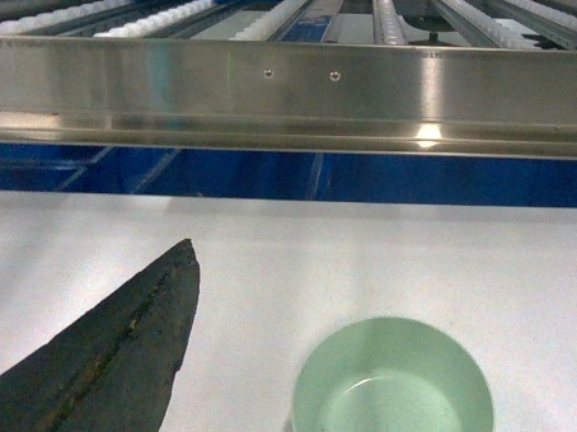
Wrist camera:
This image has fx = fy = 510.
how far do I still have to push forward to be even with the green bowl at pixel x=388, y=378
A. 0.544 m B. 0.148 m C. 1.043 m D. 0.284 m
B
